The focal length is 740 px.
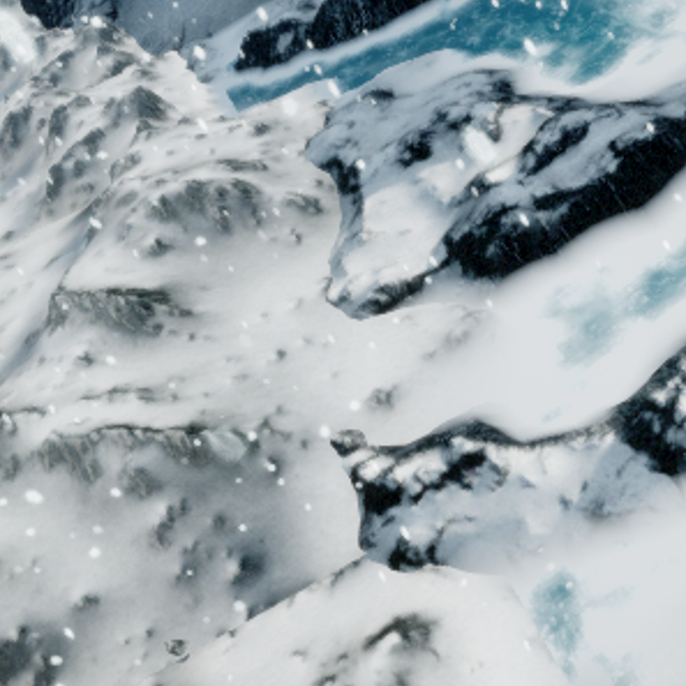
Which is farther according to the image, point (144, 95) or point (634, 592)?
point (144, 95)

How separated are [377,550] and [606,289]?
297cm

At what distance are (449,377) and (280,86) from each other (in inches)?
305

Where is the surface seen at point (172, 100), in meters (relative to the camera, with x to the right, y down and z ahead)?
(-2.60, -3.85, 13.42)

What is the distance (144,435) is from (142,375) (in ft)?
3.56

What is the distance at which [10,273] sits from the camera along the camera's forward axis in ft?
34.9

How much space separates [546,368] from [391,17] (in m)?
7.23

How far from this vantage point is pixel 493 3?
10.5 meters

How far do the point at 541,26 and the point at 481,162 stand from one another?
313 cm

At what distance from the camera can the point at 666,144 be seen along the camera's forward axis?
20.5 ft

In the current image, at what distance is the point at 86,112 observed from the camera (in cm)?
1315

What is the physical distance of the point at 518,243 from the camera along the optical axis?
6.61 meters

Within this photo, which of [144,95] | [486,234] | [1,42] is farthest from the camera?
[1,42]

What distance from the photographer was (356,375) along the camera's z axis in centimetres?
675

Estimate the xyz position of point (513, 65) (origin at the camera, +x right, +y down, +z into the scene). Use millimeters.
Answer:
(2081, -3200, 8898)

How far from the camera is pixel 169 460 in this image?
6.44 metres

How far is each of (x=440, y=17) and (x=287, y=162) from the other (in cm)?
337

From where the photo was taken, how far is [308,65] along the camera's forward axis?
484 inches

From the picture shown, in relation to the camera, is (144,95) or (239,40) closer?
(144,95)

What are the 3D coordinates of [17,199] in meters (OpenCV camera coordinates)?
(-4.77, -2.05, 12.74)

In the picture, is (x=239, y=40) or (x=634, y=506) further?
(x=239, y=40)

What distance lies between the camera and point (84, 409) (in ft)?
23.8

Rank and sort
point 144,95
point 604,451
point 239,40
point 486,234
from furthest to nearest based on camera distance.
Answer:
point 239,40, point 144,95, point 486,234, point 604,451
